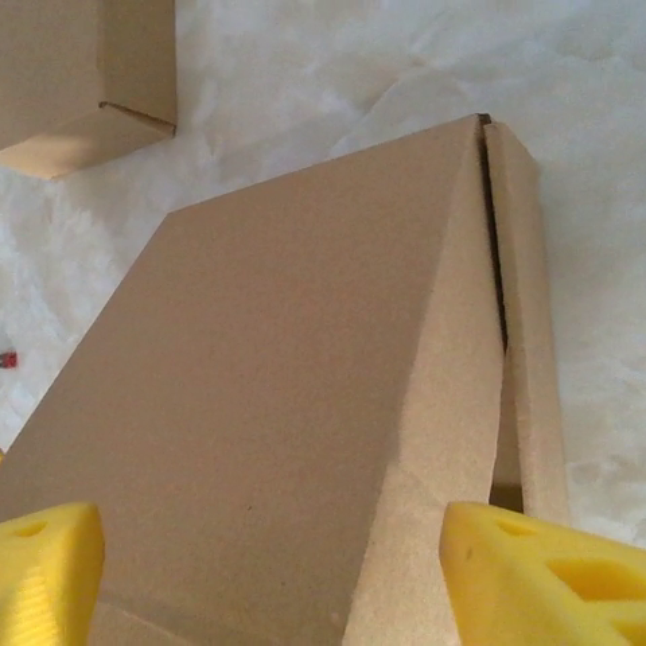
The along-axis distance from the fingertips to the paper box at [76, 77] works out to 10 inches.
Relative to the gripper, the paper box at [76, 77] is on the left.
